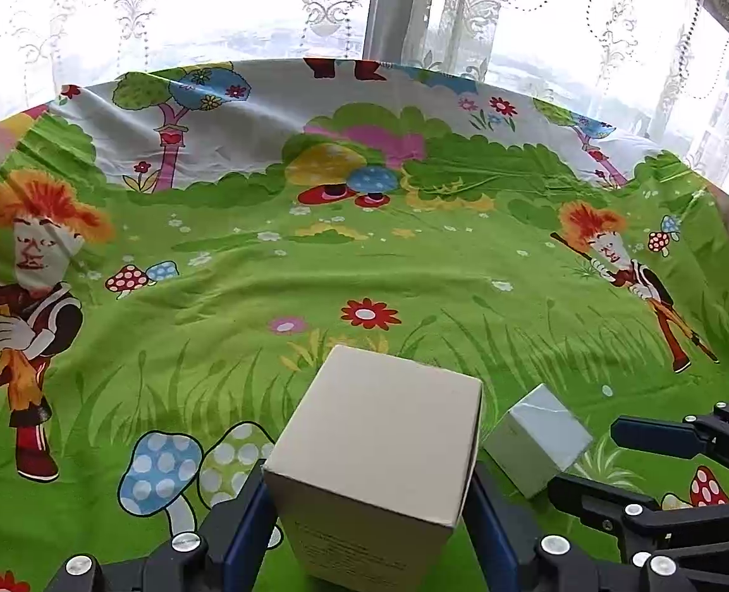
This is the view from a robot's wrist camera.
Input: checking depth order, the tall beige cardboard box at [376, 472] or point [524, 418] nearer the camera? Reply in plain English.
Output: Comparing how far the tall beige cardboard box at [376, 472] and point [524, 418] are from the camera, the nearer is the tall beige cardboard box at [376, 472].
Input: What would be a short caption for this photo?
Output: Robot grippers over a colourful cartoon-print cloth
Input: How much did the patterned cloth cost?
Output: I can't tell the cloth's price from the photo.
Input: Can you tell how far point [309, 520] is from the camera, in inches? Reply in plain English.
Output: Seen from the camera, point [309, 520] lies at a depth of 3.8 inches.
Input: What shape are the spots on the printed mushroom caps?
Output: Round
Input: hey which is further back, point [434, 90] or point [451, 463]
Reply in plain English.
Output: Of the pair point [434, 90] and point [451, 463], the one farther out is point [434, 90].
